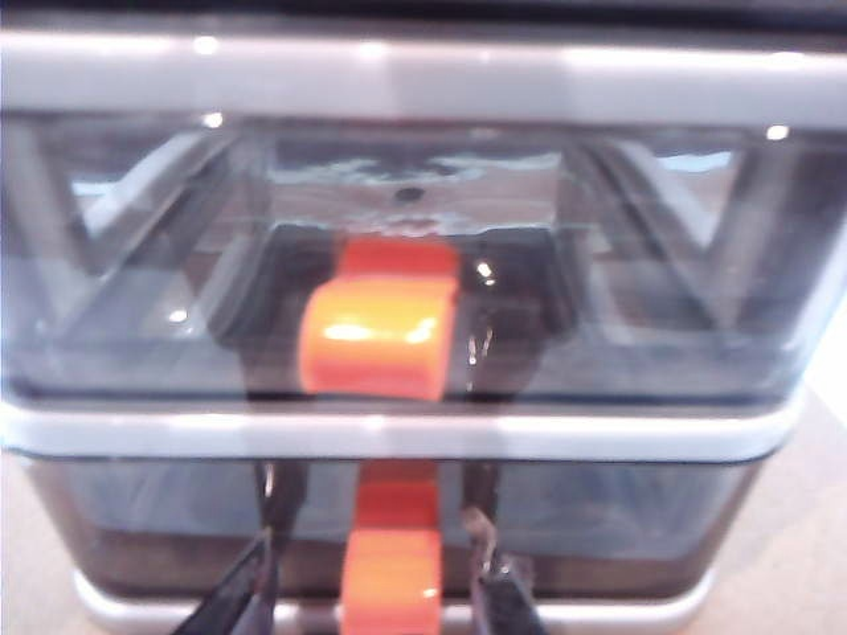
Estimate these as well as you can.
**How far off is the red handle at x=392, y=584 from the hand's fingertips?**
approx. 0.004 m

